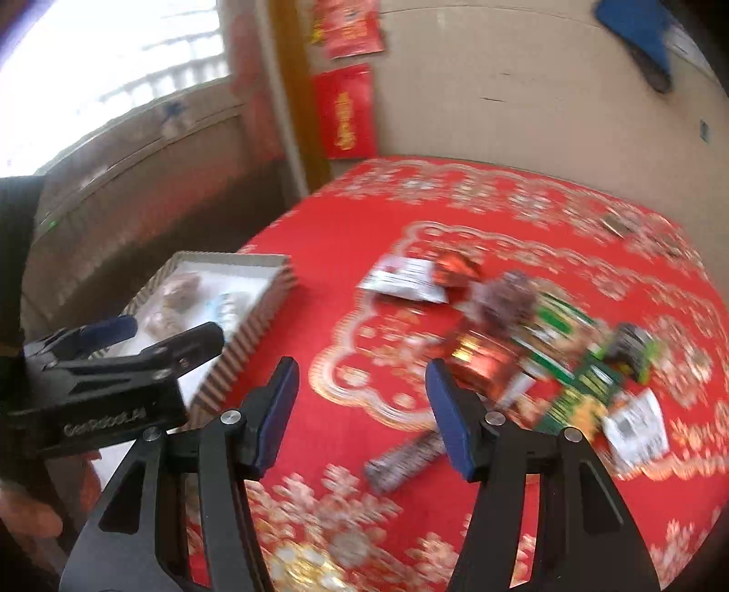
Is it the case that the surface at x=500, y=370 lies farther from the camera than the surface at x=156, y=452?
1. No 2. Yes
2

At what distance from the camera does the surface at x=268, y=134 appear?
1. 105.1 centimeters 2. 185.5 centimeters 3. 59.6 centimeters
3

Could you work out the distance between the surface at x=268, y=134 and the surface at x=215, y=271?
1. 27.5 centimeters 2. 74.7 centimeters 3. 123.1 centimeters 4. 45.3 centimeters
4

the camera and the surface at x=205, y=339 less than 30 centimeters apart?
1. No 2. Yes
2

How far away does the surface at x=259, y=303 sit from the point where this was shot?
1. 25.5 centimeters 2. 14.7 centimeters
1

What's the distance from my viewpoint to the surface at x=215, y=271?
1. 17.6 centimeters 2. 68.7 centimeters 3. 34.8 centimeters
3

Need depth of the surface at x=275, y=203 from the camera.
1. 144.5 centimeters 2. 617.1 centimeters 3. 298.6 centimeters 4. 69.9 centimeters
4

